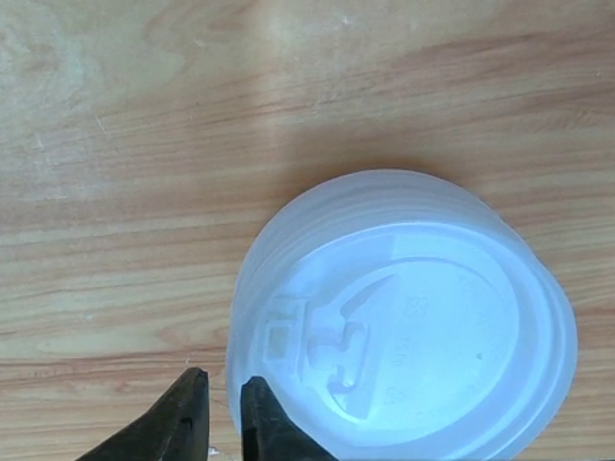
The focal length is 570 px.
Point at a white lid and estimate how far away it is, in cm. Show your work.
Pixel: (404, 328)
Endpoints: (232, 316), (572, 316)
Span in the image = 572 - 232 = 340 px
Actual span ≈ 9.0 cm
Depth = focal length * actual span / span in the image = 570 * 9.0 / 340 = 15.1 cm
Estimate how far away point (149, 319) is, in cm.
20.4
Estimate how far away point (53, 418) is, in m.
0.225
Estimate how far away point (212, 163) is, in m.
0.177
